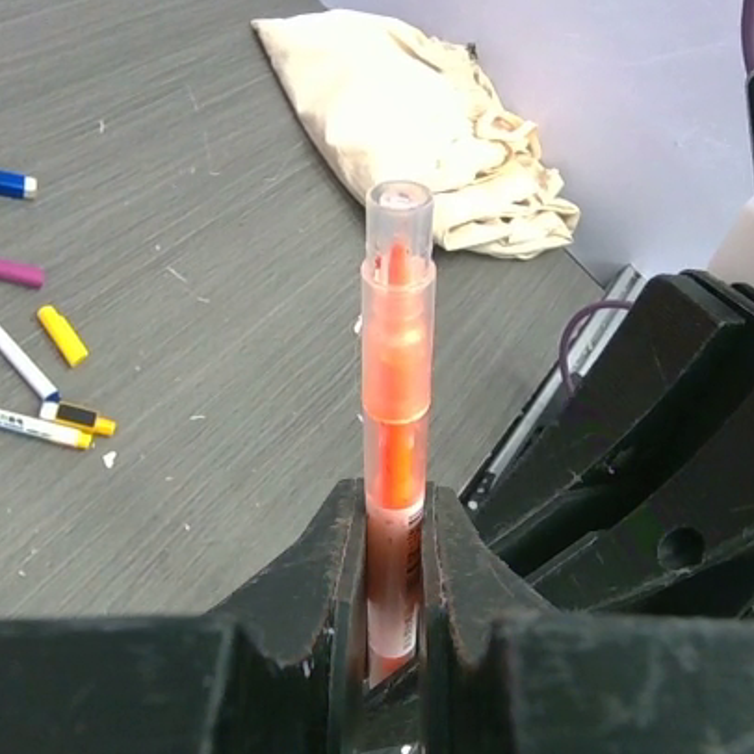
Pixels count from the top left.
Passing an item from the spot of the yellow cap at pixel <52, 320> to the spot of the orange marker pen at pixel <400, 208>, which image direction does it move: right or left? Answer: Right
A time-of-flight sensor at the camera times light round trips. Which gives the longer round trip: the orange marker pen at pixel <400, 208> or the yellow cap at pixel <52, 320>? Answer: The yellow cap
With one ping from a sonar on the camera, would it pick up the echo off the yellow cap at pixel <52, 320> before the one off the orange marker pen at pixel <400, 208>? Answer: No
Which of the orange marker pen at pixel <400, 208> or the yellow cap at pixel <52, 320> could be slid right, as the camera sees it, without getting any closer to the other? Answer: The orange marker pen
